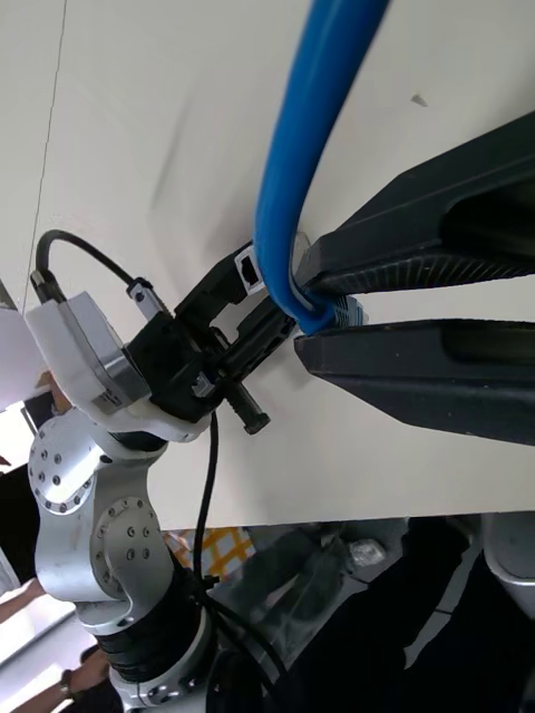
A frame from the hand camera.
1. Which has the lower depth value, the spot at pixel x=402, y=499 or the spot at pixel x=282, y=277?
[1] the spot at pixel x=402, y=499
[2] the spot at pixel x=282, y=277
2
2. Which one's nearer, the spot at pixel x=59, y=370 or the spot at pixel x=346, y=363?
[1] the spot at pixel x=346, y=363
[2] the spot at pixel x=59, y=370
1
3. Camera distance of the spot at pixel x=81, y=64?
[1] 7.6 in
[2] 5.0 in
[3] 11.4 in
3
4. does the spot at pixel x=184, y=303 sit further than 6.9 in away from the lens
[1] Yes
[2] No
1
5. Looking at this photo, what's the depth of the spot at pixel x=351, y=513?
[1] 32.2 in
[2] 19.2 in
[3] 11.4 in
3
